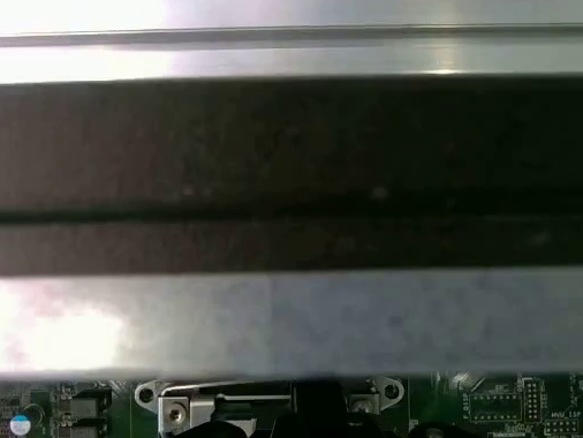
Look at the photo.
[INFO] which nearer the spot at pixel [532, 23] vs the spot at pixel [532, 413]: spot at pixel [532, 413]
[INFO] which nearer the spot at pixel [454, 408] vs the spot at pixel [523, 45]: spot at pixel [454, 408]
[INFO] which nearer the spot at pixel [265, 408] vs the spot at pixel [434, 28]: spot at pixel [265, 408]
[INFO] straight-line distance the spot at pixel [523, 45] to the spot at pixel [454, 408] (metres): 0.211
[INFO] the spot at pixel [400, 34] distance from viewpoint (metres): 0.266
